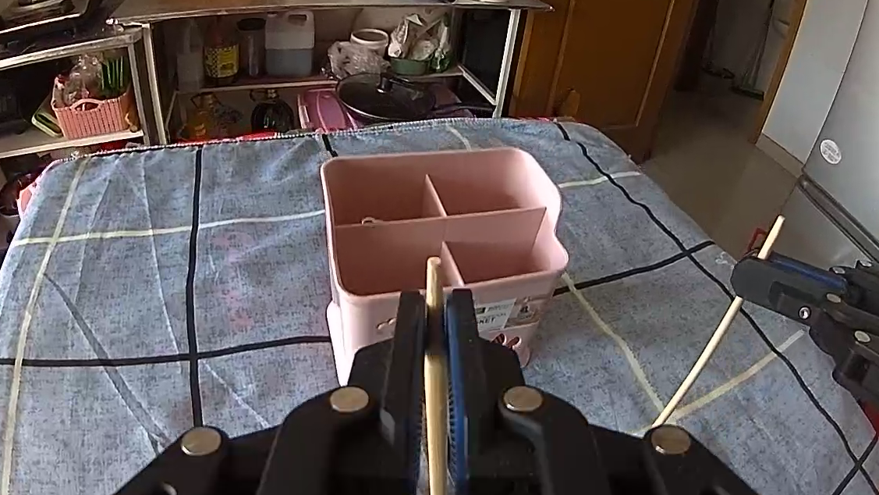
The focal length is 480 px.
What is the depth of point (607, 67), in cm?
168.3
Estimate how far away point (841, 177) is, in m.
0.760
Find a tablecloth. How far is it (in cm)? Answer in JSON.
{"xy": [127, 308], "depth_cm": 33.1}
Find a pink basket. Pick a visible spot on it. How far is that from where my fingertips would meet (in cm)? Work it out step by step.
Where the fingertips would meet: at (430, 305), depth ≈ 13.1 cm
Pink basket: at (362, 268), depth ≈ 29.6 cm
Forward = object depth - fingertip depth = 29.6 - 13.1 = 16.5 cm
Right of the fingertips ≈ -4.3 cm
Down from the fingertips ≈ 2.1 cm
Distance = sqrt(forward^2 + right^2 + down^2) = sqrt(16.5^2 + (-4.3)^2 + 2.1^2) = 17.2 cm
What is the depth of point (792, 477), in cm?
25.0
